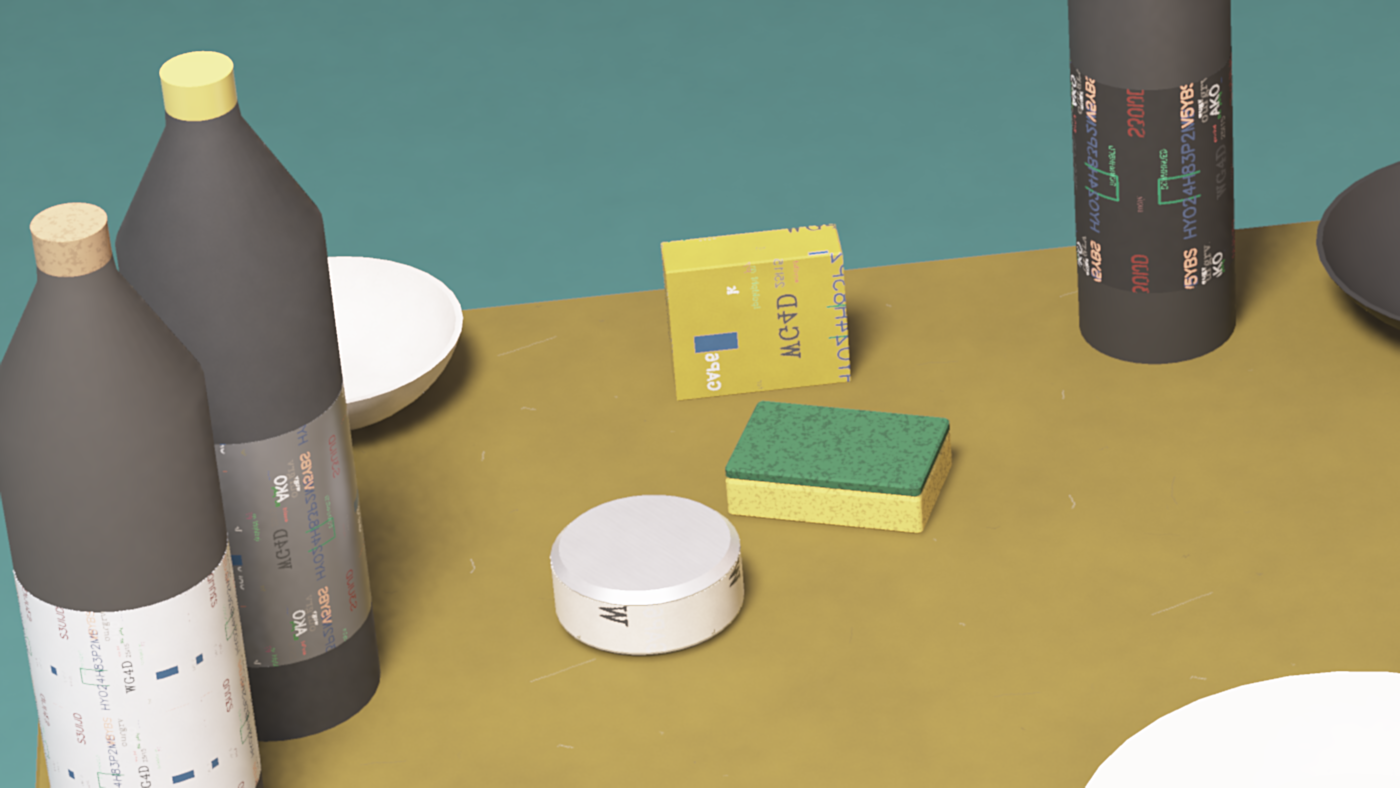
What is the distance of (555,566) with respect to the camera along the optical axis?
7.421 feet

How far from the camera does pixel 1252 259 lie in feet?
8.219

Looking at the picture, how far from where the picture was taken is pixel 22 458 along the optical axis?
79.03 inches

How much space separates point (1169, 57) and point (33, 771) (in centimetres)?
118.3

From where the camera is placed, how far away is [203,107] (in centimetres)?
208.4

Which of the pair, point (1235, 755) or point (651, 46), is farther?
point (651, 46)

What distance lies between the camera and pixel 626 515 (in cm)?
228.7

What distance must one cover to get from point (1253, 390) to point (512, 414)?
0.353 meters

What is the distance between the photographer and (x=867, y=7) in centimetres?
405.0

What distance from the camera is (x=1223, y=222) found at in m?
2.406

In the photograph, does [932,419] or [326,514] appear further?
[932,419]

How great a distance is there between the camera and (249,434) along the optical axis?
2.135 metres

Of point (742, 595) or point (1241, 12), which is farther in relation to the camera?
point (1241, 12)

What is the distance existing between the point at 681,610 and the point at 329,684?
0.159 m

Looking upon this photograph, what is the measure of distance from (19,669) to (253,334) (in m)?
1.282

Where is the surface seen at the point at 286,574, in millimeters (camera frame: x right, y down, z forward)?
(-177, 77, 2175)

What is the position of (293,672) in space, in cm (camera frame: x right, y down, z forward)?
(-17.6, 12.1, 220.1)
